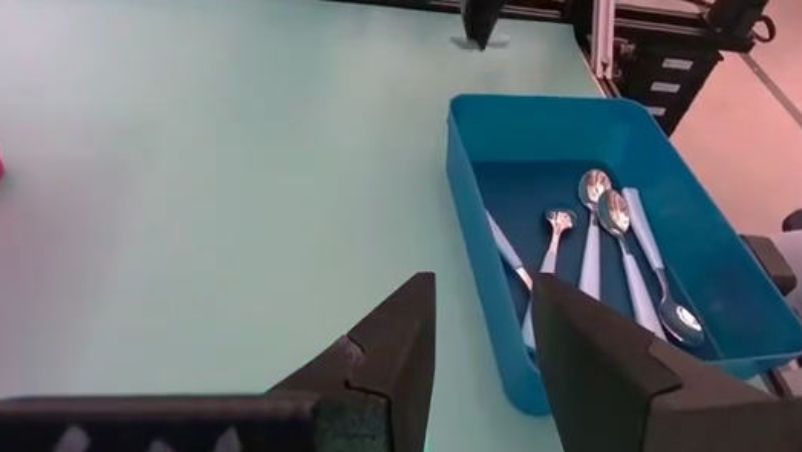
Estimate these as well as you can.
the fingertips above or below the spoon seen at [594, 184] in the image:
Below.
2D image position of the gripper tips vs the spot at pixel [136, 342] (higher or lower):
Higher.
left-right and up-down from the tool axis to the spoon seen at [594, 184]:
Right by 13.1 centimetres, down by 8.2 centimetres.
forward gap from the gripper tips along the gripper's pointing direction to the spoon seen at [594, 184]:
34.3 centimetres.
